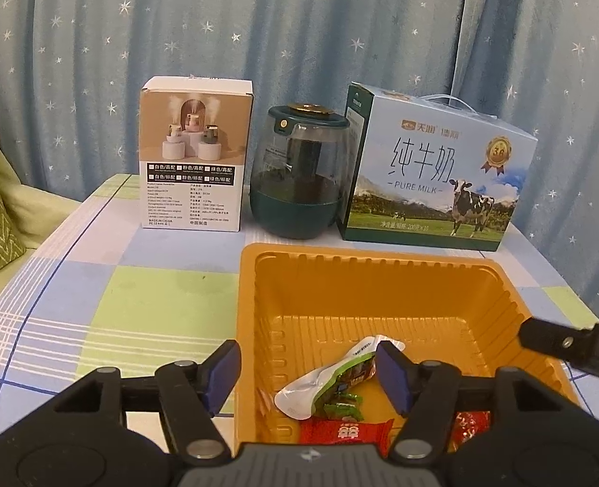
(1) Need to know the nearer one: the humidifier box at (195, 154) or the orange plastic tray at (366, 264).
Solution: The orange plastic tray is closer.
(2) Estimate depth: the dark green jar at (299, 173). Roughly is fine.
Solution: About 43 cm.
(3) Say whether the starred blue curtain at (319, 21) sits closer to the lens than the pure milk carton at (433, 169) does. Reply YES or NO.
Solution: NO
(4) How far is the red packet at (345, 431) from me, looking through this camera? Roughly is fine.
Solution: Depth: 22 cm.
